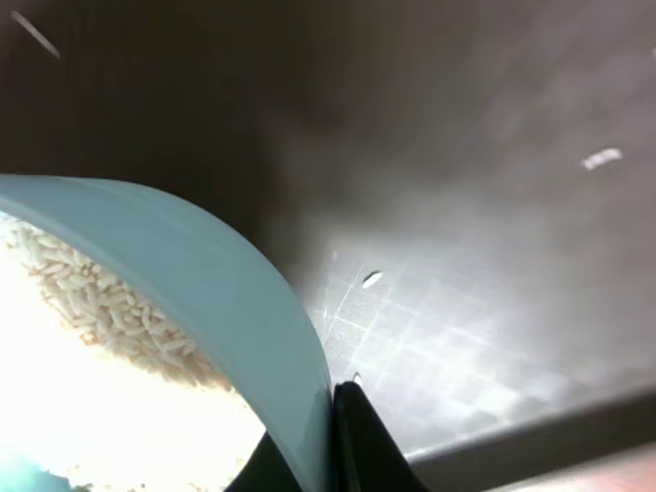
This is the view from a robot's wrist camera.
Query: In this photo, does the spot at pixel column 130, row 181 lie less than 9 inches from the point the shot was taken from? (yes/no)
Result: Yes.
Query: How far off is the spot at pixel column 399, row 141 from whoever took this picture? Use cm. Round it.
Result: Roughly 13 centimetres.
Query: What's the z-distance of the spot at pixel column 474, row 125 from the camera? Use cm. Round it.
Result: Roughly 13 centimetres.
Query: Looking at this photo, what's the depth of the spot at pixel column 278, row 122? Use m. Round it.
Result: Roughly 0.13 metres.
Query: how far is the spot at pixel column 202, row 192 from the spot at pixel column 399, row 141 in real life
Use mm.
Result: Roughly 60 millimetres.
